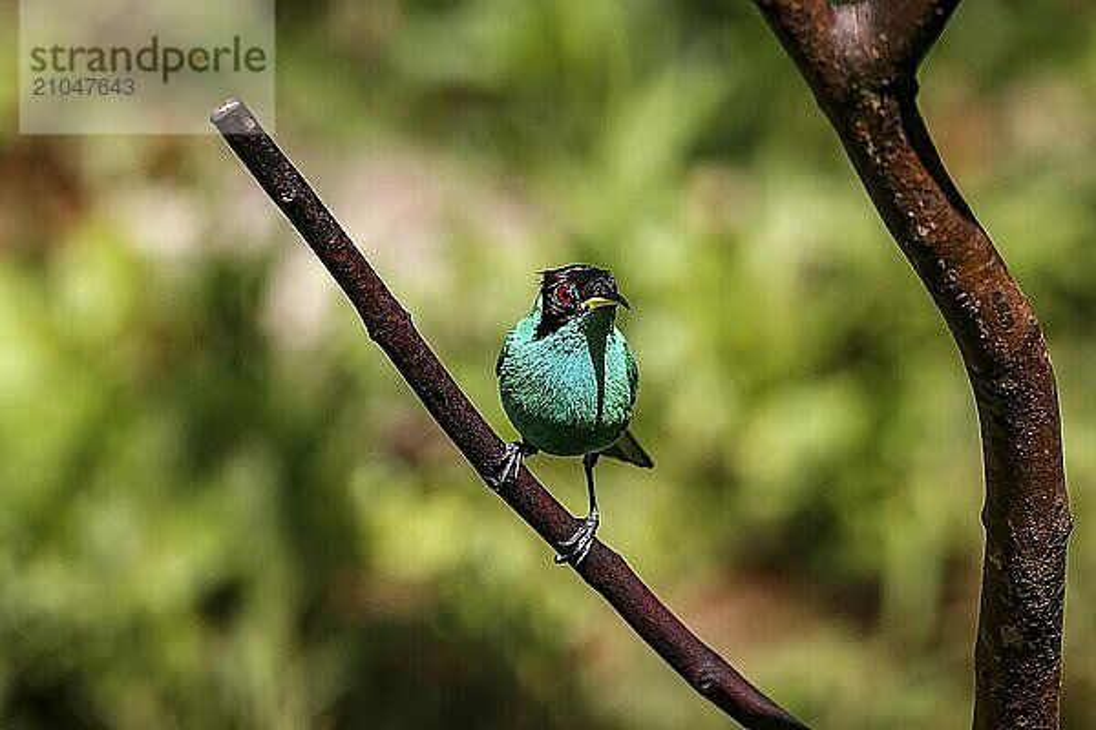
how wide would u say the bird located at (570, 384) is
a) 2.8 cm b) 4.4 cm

b)

